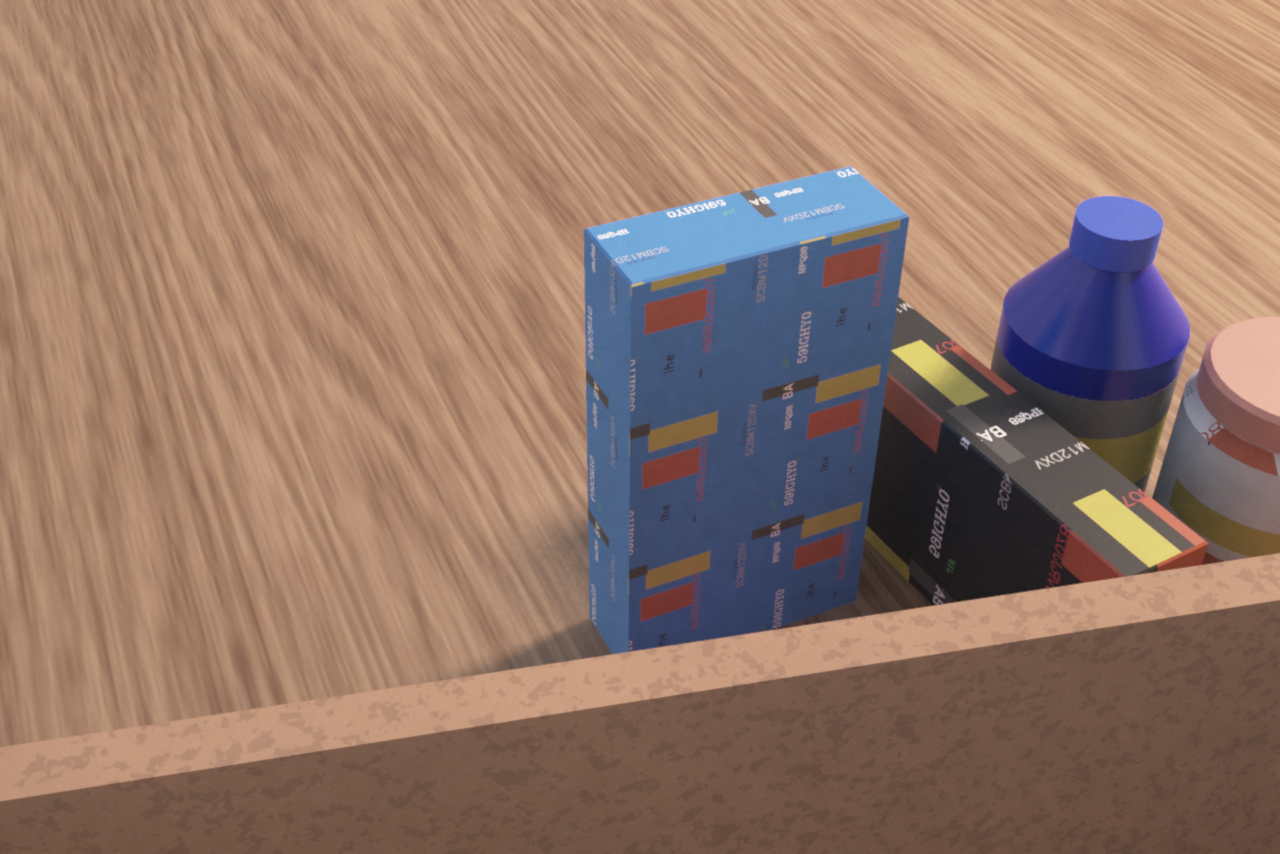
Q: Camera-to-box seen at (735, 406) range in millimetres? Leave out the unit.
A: 487
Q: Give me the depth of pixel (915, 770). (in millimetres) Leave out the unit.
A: 352
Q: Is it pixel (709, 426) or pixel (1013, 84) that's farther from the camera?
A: pixel (1013, 84)
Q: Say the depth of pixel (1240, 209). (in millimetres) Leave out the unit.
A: 807
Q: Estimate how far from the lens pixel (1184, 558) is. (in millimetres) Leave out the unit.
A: 483
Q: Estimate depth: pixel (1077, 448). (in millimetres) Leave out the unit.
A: 521
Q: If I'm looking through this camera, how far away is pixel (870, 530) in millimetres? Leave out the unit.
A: 598
